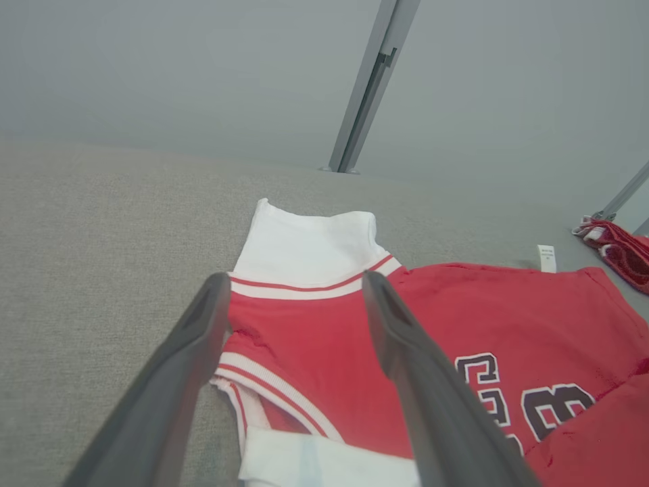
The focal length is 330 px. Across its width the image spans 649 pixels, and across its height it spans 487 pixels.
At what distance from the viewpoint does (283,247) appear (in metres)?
0.279

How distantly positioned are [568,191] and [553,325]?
3.027ft

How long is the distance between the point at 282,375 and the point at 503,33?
0.792 meters

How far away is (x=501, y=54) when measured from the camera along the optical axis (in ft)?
2.323

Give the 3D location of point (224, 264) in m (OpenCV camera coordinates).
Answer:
(-0.079, 0.017, 0.254)

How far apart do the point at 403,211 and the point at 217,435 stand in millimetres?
321

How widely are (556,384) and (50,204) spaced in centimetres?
43.0

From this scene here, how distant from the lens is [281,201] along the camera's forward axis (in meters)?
0.347

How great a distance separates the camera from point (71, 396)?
0.156m

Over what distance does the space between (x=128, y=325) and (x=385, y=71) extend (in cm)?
66.5

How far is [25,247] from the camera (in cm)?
21.5

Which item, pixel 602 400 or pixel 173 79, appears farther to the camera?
pixel 173 79

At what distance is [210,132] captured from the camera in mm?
643

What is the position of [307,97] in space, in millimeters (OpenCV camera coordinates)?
(-35, -287, 659)

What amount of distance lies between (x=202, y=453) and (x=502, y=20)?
2.769 ft

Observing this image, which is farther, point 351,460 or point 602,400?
point 602,400

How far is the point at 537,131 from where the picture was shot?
85.6 cm

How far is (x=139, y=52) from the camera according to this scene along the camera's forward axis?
52.2 centimetres

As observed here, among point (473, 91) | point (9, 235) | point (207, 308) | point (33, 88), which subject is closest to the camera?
point (207, 308)

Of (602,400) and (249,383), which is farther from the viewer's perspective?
(602,400)

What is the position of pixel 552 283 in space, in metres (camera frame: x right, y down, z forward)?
(0.242, 0.043, 0.361)

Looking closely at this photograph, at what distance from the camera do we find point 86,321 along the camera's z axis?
18.8cm

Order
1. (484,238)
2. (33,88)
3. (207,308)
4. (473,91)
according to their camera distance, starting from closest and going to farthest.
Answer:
(207,308)
(484,238)
(33,88)
(473,91)
